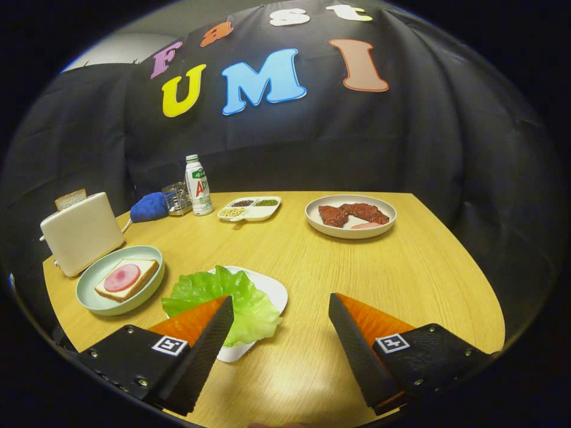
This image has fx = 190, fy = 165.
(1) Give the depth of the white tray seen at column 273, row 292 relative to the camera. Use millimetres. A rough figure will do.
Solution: around 222 mm
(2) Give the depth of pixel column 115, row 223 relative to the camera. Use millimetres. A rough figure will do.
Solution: around 351 mm
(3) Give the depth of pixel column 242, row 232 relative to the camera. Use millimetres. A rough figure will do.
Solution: around 413 mm
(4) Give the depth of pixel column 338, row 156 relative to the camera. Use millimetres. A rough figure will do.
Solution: around 606 mm
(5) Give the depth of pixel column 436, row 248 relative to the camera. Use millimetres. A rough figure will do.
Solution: around 253 mm
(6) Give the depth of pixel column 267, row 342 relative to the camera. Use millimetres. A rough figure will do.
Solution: around 155 mm
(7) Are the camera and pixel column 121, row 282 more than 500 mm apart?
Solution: no
